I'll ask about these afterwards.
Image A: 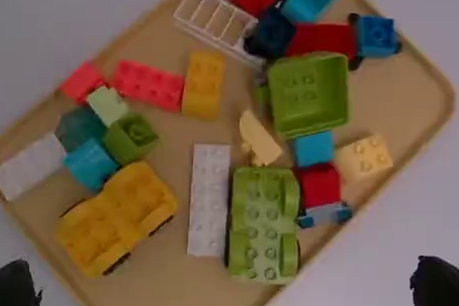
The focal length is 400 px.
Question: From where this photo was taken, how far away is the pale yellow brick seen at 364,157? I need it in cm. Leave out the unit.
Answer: 34.8

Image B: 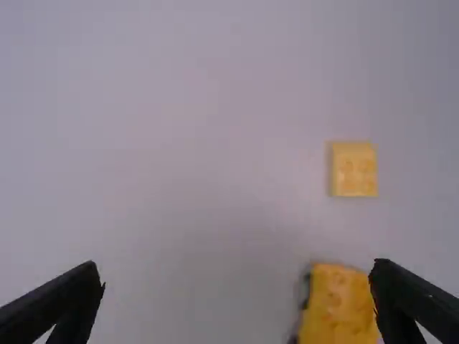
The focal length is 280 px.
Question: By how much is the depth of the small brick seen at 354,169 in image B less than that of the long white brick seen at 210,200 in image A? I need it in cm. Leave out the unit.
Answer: 12.1

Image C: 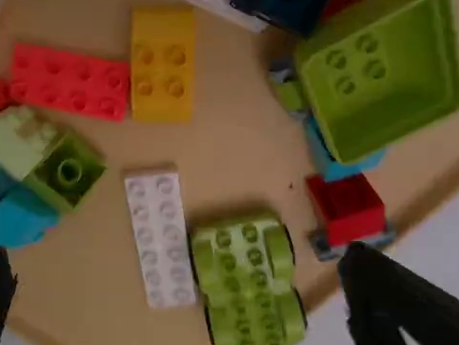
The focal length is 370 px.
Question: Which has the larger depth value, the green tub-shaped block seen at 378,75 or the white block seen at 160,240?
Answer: white block

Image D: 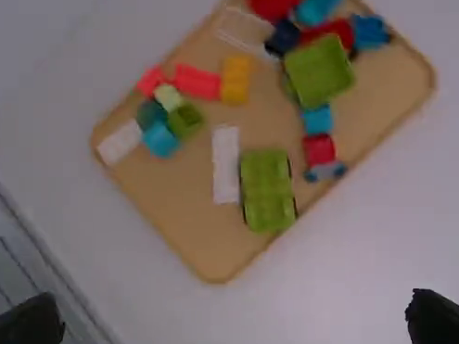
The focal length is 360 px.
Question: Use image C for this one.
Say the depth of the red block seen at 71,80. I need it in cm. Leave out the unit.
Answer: 20.0

